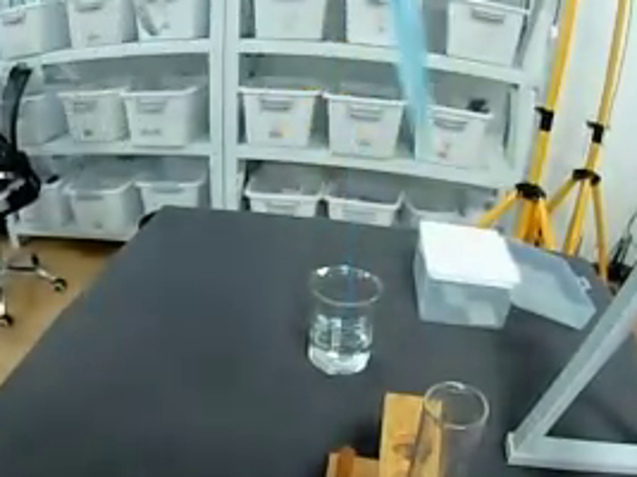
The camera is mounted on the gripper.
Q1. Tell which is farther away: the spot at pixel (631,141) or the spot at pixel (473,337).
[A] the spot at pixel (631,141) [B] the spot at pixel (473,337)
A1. A

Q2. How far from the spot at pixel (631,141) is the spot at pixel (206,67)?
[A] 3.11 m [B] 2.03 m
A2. B

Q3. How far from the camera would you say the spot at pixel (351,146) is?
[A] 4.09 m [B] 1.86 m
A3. B

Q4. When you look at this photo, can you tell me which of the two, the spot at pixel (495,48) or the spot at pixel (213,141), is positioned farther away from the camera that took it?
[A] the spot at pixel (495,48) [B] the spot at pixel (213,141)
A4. B

